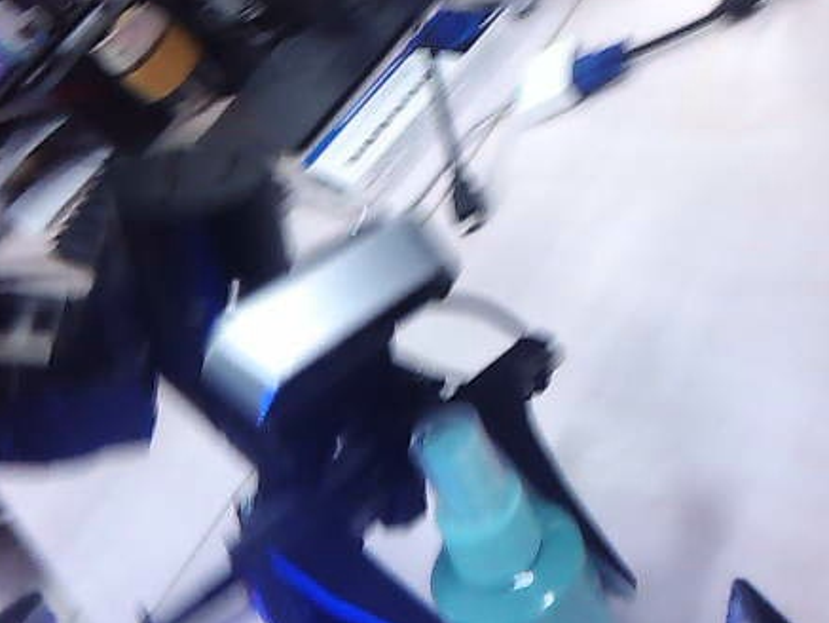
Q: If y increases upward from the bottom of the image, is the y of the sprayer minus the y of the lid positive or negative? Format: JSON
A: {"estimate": "negative"}
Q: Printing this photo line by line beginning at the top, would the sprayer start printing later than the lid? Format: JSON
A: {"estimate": "yes"}
